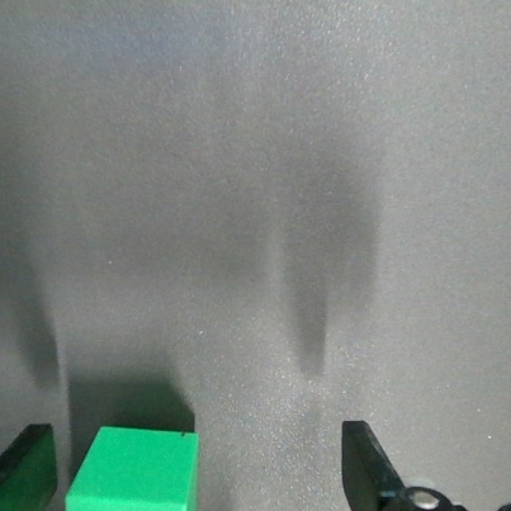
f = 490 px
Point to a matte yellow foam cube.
No matte yellow foam cube in view, so I can't say.

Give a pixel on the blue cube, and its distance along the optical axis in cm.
The camera can't see the blue cube from here.

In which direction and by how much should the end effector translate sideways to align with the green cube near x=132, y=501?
1.8 centimeters to the left

